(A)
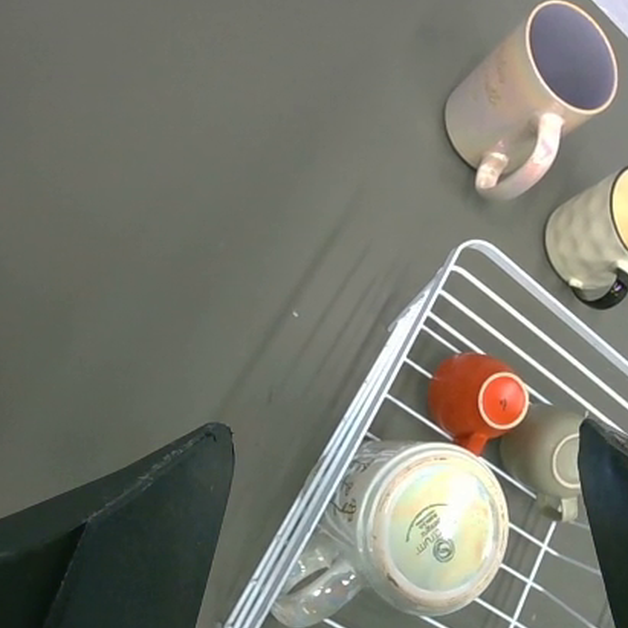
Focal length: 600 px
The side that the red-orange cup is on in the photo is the right.
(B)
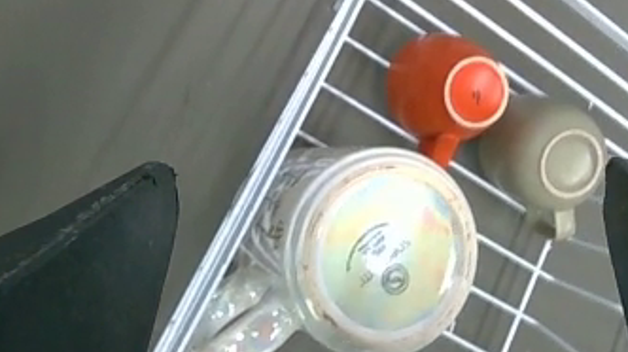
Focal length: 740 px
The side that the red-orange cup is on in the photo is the right.
